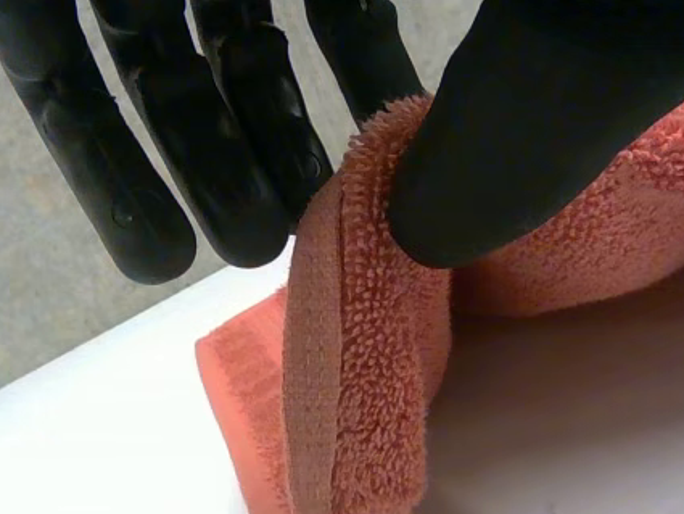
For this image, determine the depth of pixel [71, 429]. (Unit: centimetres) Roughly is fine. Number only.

48

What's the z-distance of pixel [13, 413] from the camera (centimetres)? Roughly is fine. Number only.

56

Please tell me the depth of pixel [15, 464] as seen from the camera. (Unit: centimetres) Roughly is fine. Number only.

47

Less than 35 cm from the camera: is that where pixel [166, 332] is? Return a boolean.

False

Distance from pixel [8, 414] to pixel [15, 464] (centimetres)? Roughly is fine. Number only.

11

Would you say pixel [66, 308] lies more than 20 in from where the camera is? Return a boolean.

True

